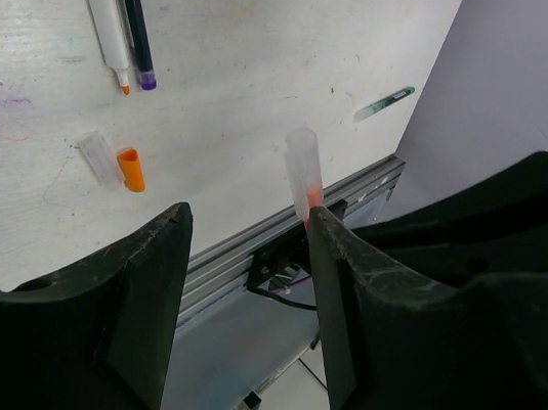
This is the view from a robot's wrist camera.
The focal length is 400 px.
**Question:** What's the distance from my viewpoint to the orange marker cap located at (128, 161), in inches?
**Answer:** around 10.3 in

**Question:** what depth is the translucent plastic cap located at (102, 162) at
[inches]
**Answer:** around 10.0 in

